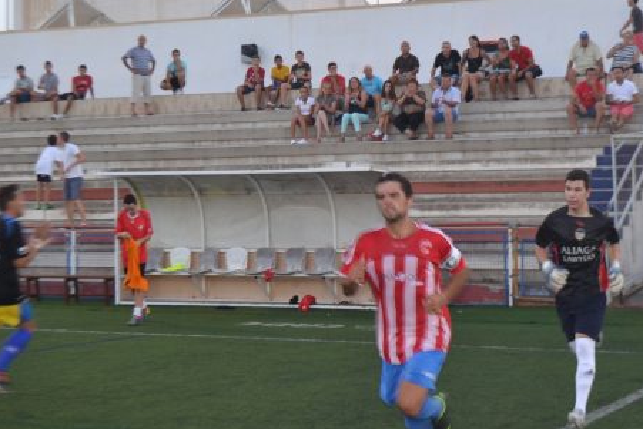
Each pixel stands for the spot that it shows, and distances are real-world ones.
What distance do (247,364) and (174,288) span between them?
291 inches

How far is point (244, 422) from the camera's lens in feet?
30.8

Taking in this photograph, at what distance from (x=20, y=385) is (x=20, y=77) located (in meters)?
20.4

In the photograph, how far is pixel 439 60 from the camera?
2466 cm

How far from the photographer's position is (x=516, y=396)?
10.3 metres

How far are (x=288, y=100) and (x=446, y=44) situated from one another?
14.0ft

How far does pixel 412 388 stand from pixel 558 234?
3.25m

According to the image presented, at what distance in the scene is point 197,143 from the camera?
26.7 meters

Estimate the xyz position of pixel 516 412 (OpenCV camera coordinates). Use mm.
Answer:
(1566, 1589, 9531)

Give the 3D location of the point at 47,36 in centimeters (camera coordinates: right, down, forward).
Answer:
(-761, -497, 3353)

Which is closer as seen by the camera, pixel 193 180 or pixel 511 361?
pixel 511 361

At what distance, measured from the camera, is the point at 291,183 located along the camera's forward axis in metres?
19.4

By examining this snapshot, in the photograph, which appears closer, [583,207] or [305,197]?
[583,207]

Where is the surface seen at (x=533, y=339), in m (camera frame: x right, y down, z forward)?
(2.60, 1.54, 14.52)

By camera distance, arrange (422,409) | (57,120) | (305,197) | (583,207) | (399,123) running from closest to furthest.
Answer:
(422,409)
(583,207)
(305,197)
(399,123)
(57,120)

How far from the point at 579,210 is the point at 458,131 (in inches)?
572

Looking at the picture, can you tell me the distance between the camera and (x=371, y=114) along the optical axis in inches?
1003

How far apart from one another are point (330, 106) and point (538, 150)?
16.7ft

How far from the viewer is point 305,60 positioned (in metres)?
29.9

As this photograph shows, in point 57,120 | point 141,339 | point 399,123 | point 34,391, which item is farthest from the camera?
point 57,120

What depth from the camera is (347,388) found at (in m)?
11.0

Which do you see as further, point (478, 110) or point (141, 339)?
point (478, 110)

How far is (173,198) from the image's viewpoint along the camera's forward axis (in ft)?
67.0
